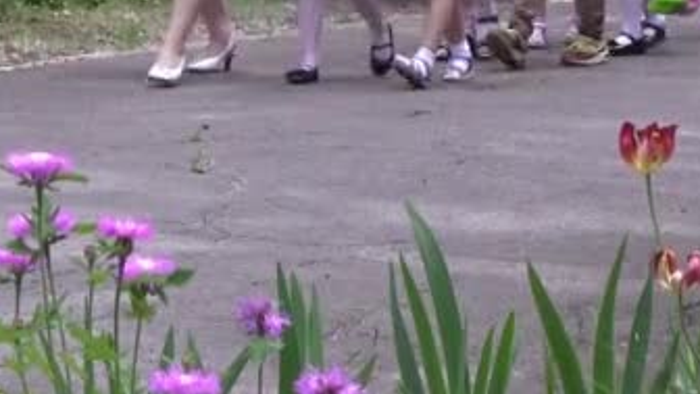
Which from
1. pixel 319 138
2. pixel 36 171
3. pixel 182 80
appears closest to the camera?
pixel 36 171

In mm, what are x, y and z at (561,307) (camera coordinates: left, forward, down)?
(-498, 5557, 260)

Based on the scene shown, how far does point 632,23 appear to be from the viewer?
34.7ft

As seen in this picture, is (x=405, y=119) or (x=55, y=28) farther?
(x=55, y=28)

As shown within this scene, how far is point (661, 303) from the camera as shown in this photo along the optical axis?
545 cm

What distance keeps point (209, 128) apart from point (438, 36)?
55.1 inches

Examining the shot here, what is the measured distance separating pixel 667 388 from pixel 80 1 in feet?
26.8

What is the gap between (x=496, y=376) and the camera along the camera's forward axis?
331 cm

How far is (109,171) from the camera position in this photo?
24.3 ft

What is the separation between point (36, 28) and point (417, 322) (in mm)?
7537

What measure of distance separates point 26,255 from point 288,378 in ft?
1.33

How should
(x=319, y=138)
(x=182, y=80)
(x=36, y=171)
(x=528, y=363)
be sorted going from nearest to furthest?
(x=36, y=171)
(x=528, y=363)
(x=319, y=138)
(x=182, y=80)

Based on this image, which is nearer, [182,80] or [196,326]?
[196,326]

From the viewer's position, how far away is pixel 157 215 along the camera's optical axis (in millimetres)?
6710

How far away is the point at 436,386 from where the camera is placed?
3.24 metres

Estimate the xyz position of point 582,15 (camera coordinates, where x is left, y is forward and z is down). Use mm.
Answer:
(-1005, 10254, -784)

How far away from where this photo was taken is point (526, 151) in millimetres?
7851

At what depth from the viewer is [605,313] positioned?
3381mm

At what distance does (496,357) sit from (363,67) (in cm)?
687

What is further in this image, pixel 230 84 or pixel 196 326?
pixel 230 84

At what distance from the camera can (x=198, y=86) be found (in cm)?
939

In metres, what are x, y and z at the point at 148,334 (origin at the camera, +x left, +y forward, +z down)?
(0.46, 5.31, 0.31)

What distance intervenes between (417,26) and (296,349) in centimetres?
902
